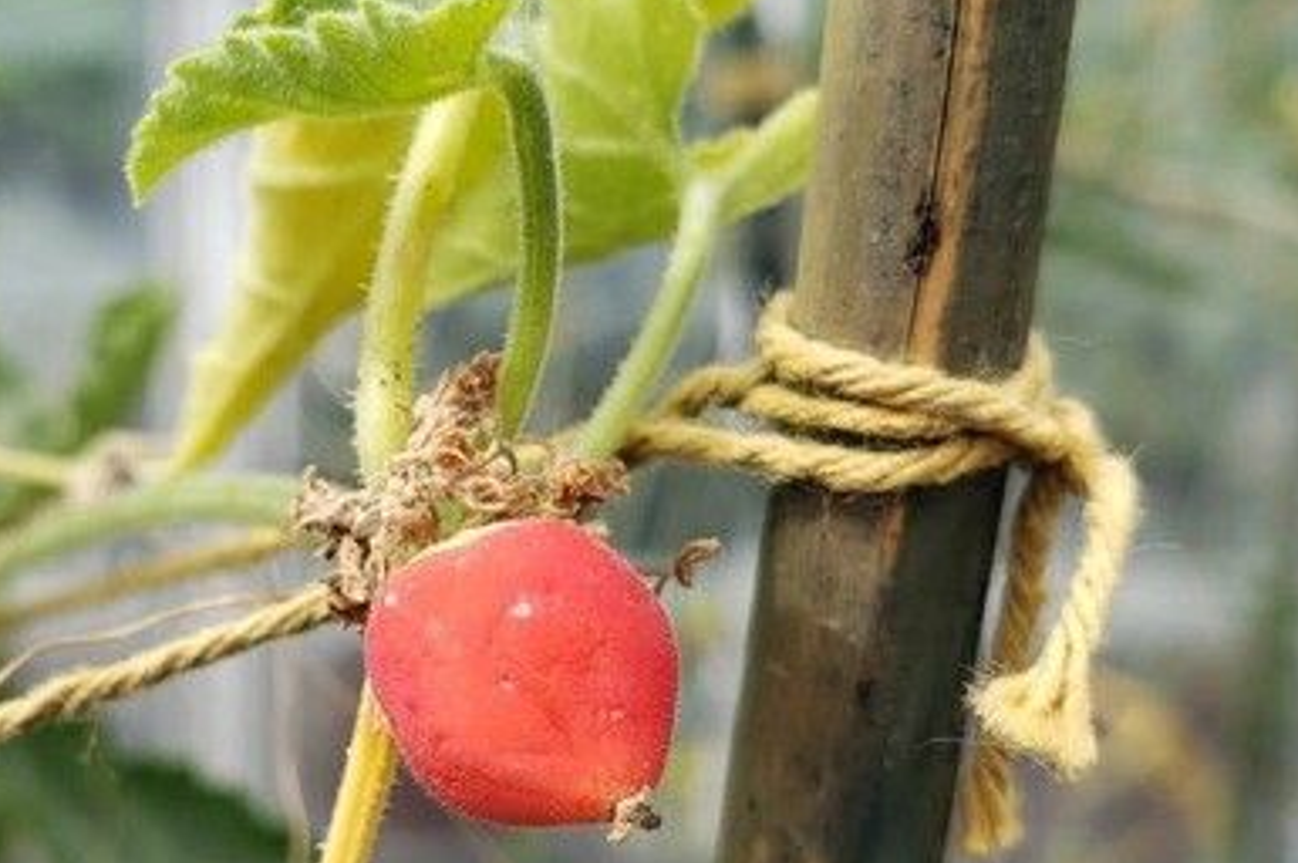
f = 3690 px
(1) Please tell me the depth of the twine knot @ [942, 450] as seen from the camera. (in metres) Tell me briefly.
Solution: The camera sees the twine knot @ [942, 450] at a depth of 0.287 m.
